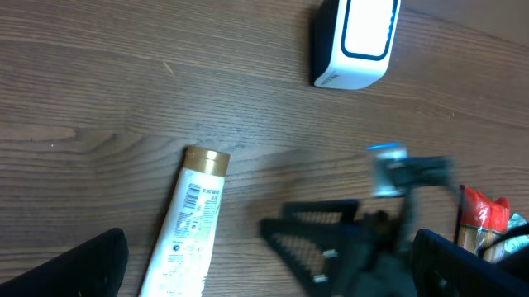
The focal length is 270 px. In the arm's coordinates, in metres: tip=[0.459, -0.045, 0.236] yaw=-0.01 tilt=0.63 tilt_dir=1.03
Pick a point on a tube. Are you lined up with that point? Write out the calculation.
Tube: pixel (180, 259)
Spot straight below the gripper: (198, 194)
Error right in the picture: about -0.016 m
Error up in the picture: about -0.069 m
Picture right, in the arm's axes = (cos(yaw), sin(yaw)) = (cos(-0.01), sin(-0.01)) = (1.000, -0.010)
Picture up, in the arm's axes = (-sin(yaw), cos(yaw)) = (0.010, 1.000)
Move = error right * picture right + error up * picture up = -0.016 * (1.000, -0.010) + (-0.069) * (0.010, 1.000) = (-0.017, -0.069) m
New position = tip + move = (0.459, -0.045) + (-0.017, -0.069) = (0.442, -0.114) m
Distance to move = sqrt((-0.017)^2 + (-0.069)^2) = 0.071 m
Lined up (within 0.02 m)? 0.071 >= 0.02, so no
